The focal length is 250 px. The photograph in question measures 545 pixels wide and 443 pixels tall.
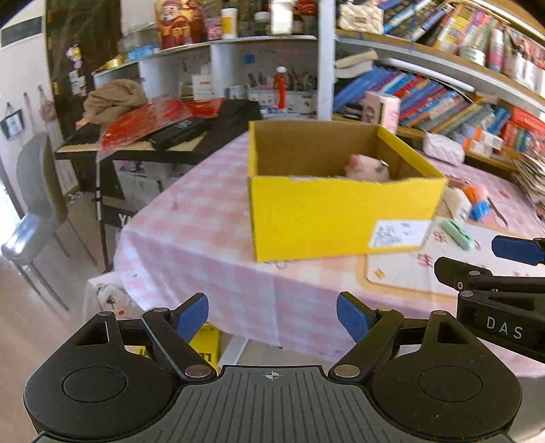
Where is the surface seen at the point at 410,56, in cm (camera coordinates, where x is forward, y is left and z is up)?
(59.6, -45.6, 59.4)

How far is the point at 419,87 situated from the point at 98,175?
1.449m

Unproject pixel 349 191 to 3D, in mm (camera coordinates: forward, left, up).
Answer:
(254, -79, 46)

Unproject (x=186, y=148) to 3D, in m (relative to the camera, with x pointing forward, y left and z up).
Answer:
(0.608, 0.229, 0.225)

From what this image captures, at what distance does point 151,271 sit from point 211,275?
0.499 ft

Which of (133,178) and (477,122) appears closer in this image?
(477,122)

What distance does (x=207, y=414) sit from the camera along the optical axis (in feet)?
0.144

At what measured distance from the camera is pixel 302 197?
256 mm

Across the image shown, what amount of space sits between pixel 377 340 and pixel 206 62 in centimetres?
128.8

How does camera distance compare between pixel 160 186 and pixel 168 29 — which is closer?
pixel 168 29

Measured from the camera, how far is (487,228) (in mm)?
368

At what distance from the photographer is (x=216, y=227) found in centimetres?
36.9

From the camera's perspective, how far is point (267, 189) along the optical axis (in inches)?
9.70

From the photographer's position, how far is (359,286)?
28.6 centimetres

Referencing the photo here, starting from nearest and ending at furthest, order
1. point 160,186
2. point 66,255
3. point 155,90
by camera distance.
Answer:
point 155,90, point 160,186, point 66,255

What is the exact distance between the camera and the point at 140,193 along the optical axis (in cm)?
130.5

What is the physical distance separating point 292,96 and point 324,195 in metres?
0.764

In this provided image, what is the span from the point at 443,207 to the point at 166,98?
3.496 feet

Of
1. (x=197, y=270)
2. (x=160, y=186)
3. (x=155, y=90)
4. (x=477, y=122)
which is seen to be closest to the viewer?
(x=197, y=270)

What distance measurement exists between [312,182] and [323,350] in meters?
0.268

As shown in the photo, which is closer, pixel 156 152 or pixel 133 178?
pixel 156 152

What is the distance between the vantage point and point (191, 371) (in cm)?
5.9

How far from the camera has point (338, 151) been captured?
0.441 metres
